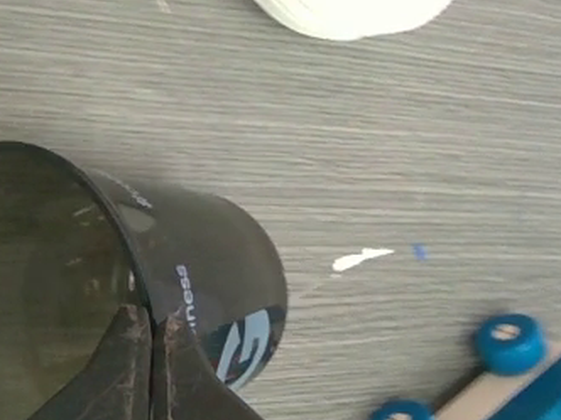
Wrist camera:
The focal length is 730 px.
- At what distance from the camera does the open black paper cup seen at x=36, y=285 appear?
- 18.9 centimeters
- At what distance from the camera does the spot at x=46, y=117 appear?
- 23.6 centimeters
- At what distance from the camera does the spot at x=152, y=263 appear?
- 15.7 centimeters
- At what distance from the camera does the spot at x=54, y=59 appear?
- 23.5 centimeters
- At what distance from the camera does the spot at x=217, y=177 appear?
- 26.9 centimeters
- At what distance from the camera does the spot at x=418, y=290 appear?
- 32.2 centimeters
